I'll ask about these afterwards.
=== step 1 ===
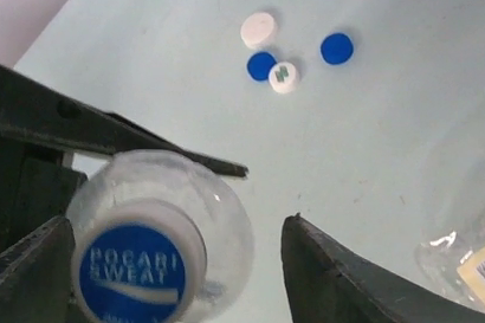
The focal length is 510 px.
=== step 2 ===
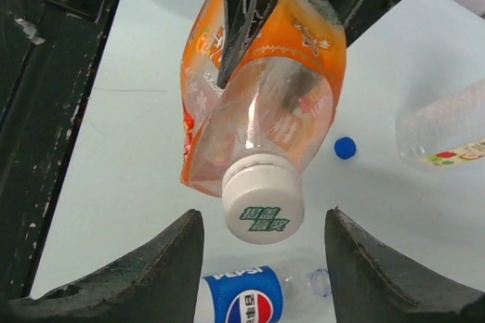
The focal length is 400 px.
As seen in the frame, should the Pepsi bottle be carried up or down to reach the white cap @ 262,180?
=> Up.
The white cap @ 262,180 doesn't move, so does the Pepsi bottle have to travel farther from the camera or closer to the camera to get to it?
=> Closer.
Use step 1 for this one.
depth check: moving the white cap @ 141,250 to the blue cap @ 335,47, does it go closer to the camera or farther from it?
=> Farther.
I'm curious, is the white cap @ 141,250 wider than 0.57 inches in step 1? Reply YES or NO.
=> YES.
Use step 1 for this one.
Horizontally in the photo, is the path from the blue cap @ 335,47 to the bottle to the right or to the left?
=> Left.
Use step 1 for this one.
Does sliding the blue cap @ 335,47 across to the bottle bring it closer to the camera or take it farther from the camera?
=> Closer.
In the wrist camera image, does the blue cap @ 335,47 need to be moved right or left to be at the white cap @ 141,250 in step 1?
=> Left.
